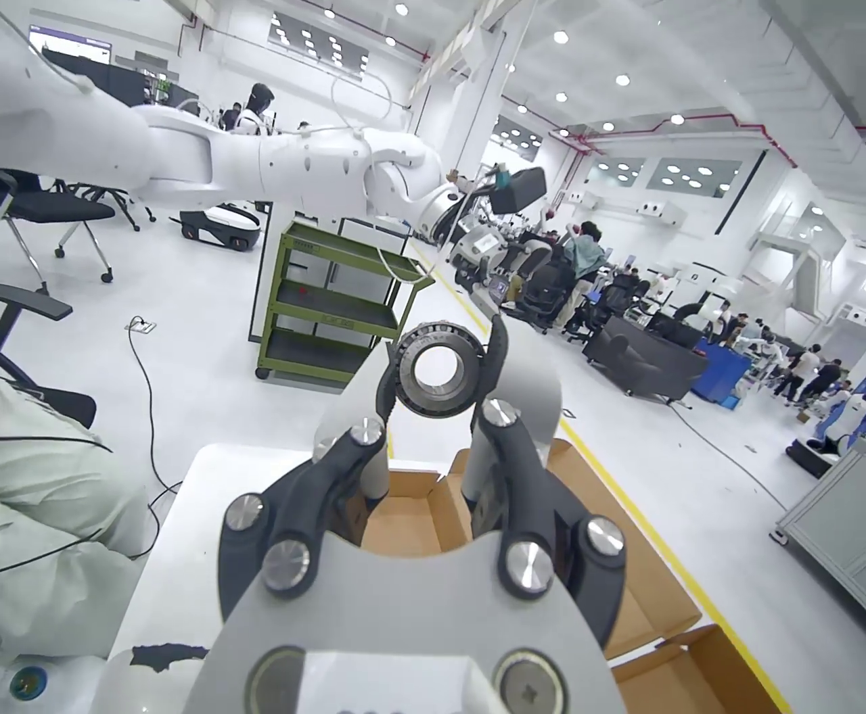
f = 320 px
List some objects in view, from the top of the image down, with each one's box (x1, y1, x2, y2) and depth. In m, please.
white mobile robot: [171, 204, 261, 252]; 2.968 m
green utility cart: [255, 222, 434, 383]; 1.921 m
black office chair: [501, 262, 575, 334]; 3.786 m
black office chair: [566, 279, 638, 343]; 3.757 m
brown cardboard box: [362, 471, 472, 557]; 0.580 m

